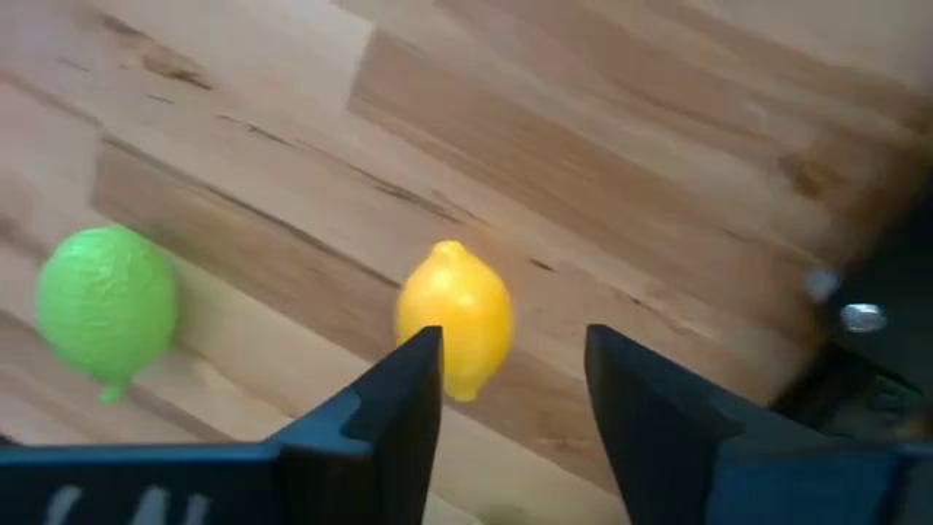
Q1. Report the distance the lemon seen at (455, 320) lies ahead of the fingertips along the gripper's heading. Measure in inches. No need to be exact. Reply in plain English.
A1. 2 inches along the approach axis.

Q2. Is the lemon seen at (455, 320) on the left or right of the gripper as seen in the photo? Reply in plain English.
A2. Confirmed: left.

